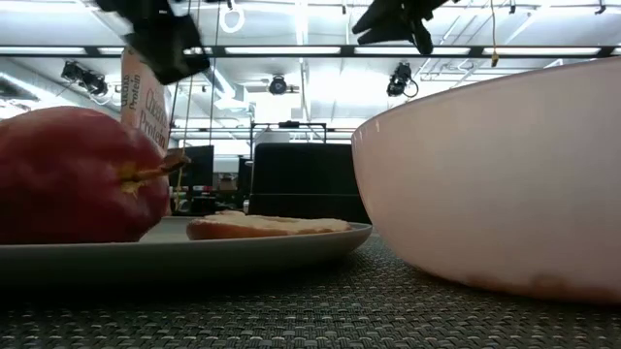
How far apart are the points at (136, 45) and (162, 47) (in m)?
0.03
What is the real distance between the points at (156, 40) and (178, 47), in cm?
2.1
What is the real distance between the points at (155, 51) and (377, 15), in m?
0.31
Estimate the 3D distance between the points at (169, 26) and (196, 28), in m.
0.03
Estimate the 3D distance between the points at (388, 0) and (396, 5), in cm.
2.7
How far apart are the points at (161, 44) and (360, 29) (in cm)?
30.2
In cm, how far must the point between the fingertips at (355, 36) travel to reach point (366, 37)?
1.7
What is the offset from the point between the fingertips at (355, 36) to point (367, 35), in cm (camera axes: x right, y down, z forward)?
1.8, -0.3, 0.4
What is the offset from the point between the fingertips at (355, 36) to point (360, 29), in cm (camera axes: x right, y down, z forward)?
0.4, -0.1, -1.9
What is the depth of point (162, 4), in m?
0.27
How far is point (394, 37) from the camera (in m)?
0.46
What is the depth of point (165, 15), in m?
0.27
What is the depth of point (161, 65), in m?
0.23
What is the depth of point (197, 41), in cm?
28.4
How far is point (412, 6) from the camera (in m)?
0.43
